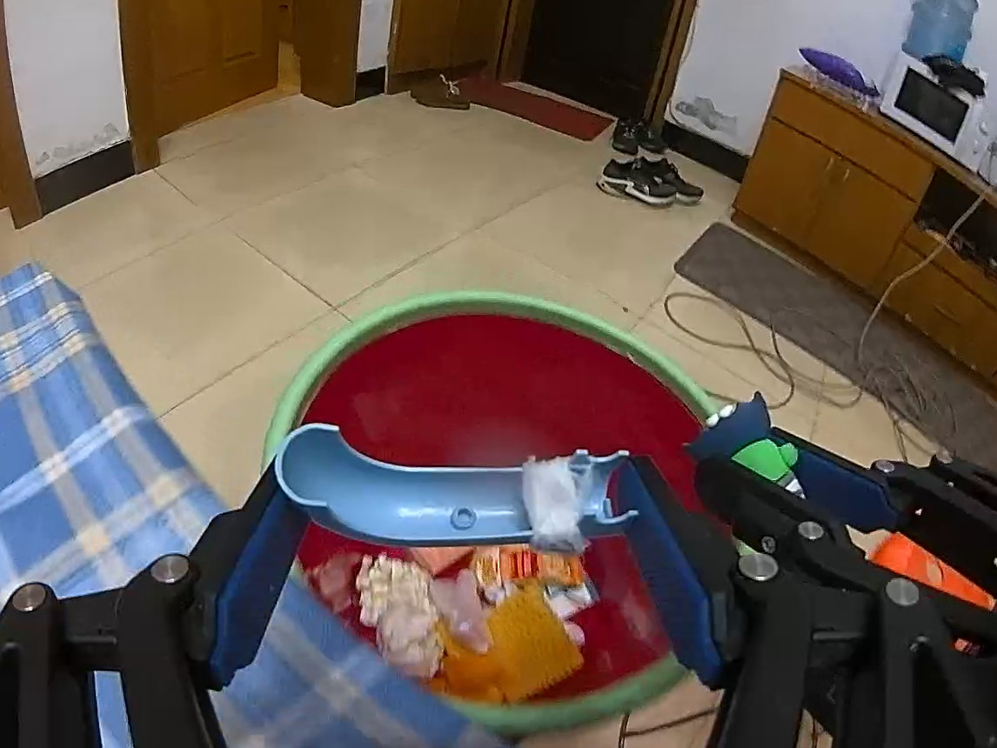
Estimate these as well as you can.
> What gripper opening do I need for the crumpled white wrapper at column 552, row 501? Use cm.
1.2cm
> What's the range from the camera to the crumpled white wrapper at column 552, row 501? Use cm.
11.1cm
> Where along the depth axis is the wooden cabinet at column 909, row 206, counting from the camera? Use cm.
116.8cm
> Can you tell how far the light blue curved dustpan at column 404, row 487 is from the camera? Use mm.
113mm
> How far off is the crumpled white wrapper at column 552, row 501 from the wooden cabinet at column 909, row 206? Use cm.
172.7cm
